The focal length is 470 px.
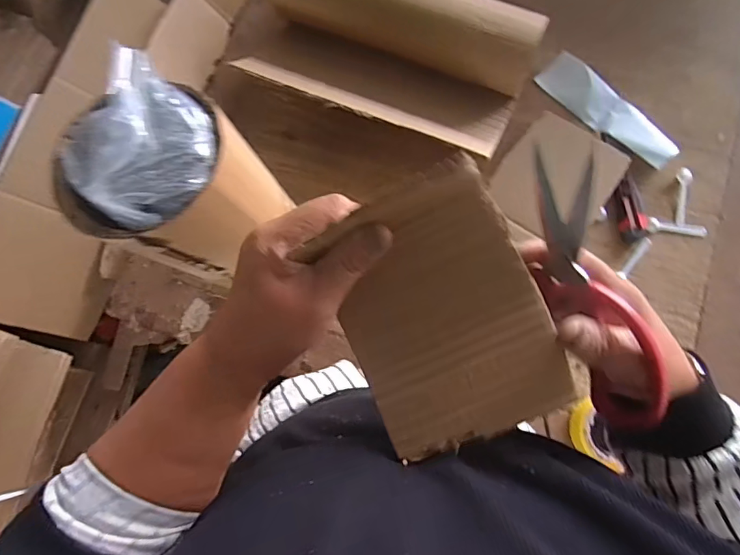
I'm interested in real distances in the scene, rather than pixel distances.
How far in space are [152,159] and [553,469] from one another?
319 millimetres

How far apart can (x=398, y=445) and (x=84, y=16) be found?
32.42 inches

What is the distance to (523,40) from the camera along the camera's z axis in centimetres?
69.2

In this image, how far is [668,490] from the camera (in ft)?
1.02

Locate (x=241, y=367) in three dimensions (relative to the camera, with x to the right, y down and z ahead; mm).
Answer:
(-72, 51, 269)

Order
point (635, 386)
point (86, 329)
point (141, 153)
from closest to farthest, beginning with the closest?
point (635, 386)
point (141, 153)
point (86, 329)

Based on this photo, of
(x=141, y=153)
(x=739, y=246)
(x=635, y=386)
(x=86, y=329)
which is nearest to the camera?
(x=635, y=386)

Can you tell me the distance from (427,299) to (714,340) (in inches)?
24.26

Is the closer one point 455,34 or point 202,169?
point 202,169

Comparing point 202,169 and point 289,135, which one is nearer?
point 202,169

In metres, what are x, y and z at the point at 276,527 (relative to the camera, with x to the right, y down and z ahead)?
(-0.041, 0.111, 0.212)

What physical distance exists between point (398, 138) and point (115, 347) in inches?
25.06

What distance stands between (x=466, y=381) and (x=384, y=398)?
0.165 ft

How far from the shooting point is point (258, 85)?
2.703ft

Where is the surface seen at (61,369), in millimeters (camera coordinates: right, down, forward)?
(-488, 146, 775)

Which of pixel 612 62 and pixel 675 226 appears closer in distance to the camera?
pixel 675 226

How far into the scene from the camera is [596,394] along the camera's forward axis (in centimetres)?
30.4

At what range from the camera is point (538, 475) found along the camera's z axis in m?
0.25

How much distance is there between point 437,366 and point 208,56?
78.5 centimetres

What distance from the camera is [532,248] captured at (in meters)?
0.29

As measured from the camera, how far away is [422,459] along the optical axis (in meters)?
0.27

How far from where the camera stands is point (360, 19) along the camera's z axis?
2.583 ft

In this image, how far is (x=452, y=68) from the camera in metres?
0.80
